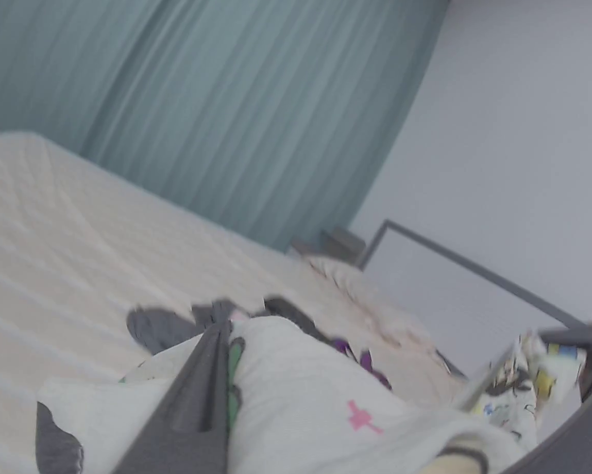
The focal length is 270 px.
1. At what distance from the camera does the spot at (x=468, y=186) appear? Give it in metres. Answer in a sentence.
It's about 1.418 m away.
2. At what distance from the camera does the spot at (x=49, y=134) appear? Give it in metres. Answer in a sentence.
It's about 0.953 m away.
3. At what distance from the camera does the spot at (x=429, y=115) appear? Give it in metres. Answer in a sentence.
It's about 1.752 m away.
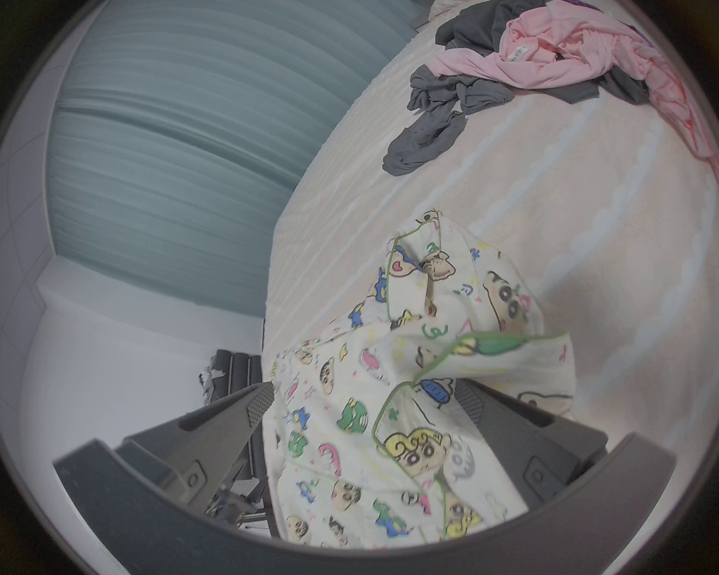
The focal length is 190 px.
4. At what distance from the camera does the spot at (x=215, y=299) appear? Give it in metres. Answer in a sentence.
It's about 1.773 m away.
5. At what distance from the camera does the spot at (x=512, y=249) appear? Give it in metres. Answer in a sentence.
It's about 0.130 m away.
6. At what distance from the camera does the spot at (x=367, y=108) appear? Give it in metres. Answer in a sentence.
It's about 0.525 m away.
